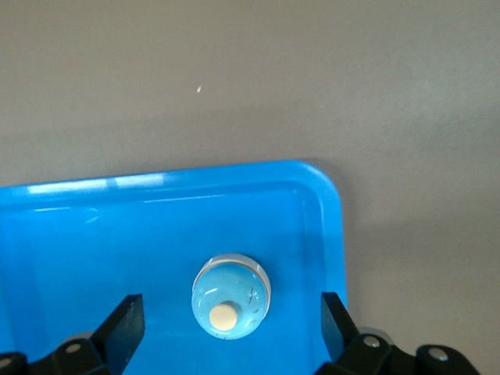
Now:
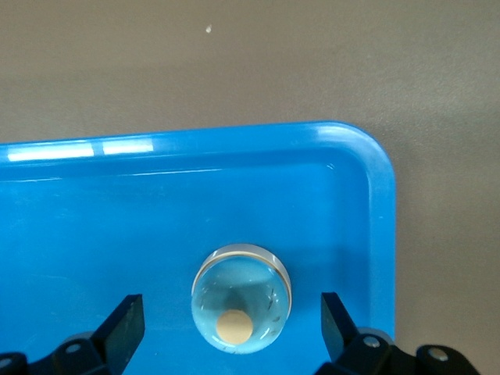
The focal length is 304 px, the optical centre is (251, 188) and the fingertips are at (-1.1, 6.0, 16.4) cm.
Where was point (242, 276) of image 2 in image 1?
[229, 279]
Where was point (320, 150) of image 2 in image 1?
[285, 182]
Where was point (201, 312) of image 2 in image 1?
[198, 307]
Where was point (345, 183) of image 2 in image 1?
[307, 204]
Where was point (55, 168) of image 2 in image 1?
[79, 199]
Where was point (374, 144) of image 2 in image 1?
[324, 177]
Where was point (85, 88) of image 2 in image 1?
[102, 136]
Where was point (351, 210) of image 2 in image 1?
[311, 224]
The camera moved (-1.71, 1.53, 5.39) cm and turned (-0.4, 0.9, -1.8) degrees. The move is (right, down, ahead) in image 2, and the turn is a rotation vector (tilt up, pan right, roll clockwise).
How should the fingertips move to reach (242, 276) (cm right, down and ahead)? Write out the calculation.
In image 1: (229, 279)
Lens distortion: small
With the camera's turn undone = (229, 279) rotated by (0.4, -0.9, 1.8) degrees = (221, 276)
Shift in x = 221 - 242 = -21 px
Pixels from centre = 221 - 251 = -30 px
Depth = (focal length * move right - pixels from centre * move ahead) / shift = (304 * (-1.71) - (-30) * 5.39) / (-21) = (-519.84 - (-161.7)) / (-21) = -358.14 / (-21) = 17.1 cm
Right of the camera = (x - centre x) * depth / focal length = (242 - 251) * 17.1 / 304 = -0.5 cm
Down from the camera = (y - centre y) * depth / focal length = (276 - 188) * 17.1 / 304 = 5.0 cm
From the fingertips = (right, down, depth) - fingertips = (-0.5, 5.0, 17.1) - (-1.1, 6.0, 16.4) = (0.6, -1.0, 0.7) cm
Between the fingers? maybe
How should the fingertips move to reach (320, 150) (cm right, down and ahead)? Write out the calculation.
In image 1: (285, 182)
Lens distortion: small
With the camera's turn undone = (285, 182) rotated by (0.4, -0.9, 1.8) degrees = (280, 181)
Shift in x = 280 - 320 = -40 px
Pixels from centre = 280 - 251 = 29 px
Depth = (focal length * move right - pixels from centre * move ahead) / shift = (304 * (-1.71) - 29 * 5.39) / (-40) = (-519.84 - 156.31) / (-40) = -676.15 / (-40) = 16.9 cm
Right of the camera = (x - centre x) * depth / focal length = (320 - 251) * 16.9 / 304 = 3.8 cm
Down from the camera = (y - centre y) * depth / focal length = (150 - 188) * 16.9 / 304 = -2.1 cm
From the fingertips = (right, down, depth) - fingertips = (3.8, -2.1, 16.9) - (-1.1, 6.0, 16.4) = (4.9, -8.1, 0.5) cm
Between the fingers? no
